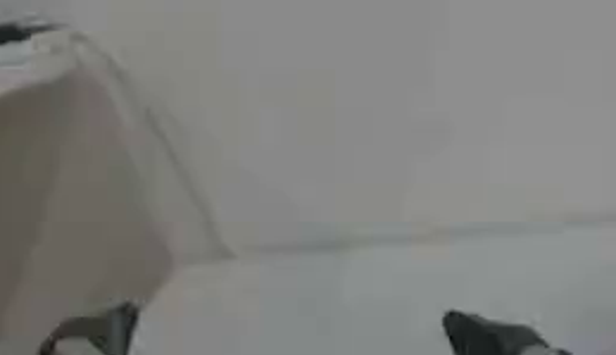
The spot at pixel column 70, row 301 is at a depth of 770 mm.
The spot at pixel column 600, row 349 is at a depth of 483 mm.
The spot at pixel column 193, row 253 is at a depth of 734 mm.
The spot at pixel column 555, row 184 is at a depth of 669 mm.
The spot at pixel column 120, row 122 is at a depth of 718 mm.
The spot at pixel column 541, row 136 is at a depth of 661 mm.
